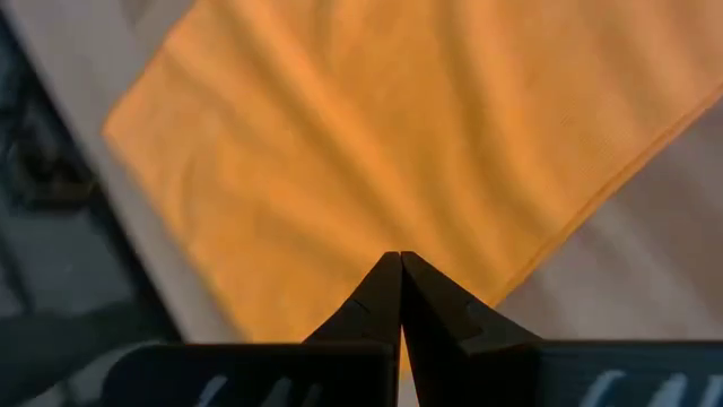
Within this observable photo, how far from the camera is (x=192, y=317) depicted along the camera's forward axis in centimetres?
27.0

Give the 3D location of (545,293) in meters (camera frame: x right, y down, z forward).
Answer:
(0.097, 0.049, 0.199)

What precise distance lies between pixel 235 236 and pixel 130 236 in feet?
0.330

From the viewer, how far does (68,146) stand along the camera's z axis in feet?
0.993

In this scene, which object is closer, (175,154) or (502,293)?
(502,293)

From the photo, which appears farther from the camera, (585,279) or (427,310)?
(585,279)

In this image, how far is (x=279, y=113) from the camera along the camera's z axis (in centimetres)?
25.2

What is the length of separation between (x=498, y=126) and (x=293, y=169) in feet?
0.437

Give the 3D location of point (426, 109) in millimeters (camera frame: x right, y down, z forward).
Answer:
(35, -57, 221)

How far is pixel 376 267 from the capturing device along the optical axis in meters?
0.092

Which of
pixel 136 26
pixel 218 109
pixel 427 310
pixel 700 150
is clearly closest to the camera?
pixel 427 310

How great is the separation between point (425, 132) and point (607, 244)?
0.379 feet

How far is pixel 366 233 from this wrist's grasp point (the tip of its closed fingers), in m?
0.122

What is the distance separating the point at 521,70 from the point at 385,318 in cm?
18.9

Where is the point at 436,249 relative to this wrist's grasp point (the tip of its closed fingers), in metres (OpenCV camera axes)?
(0.030, 0.008, 0.108)

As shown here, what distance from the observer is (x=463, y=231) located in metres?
0.213

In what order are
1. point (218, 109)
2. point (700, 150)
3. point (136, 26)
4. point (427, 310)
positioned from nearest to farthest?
point (427, 310)
point (700, 150)
point (218, 109)
point (136, 26)

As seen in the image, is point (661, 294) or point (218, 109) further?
point (218, 109)

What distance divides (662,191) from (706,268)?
0.137 ft

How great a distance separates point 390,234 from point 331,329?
16.5 centimetres

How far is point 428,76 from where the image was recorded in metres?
0.222

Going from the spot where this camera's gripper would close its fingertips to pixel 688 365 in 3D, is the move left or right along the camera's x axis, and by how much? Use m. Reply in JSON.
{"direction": "right", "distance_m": 0.020}

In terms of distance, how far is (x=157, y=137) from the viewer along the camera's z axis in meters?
0.285

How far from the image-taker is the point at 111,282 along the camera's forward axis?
0.976ft

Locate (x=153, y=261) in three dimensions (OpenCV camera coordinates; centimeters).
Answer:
(-16.8, 4.5, 28.3)

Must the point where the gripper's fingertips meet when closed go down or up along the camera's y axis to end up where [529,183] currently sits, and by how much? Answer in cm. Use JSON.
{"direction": "up", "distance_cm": 3.0}

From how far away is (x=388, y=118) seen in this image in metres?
0.228
